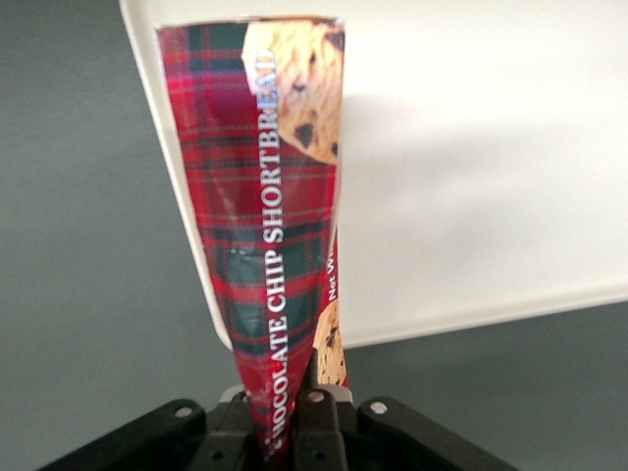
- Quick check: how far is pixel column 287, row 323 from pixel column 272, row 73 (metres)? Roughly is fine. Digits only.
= 0.05
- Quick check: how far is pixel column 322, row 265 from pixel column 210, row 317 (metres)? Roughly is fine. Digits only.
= 0.22
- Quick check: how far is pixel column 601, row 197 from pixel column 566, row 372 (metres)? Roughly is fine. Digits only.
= 0.15
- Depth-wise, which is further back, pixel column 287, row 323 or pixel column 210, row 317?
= pixel column 210, row 317
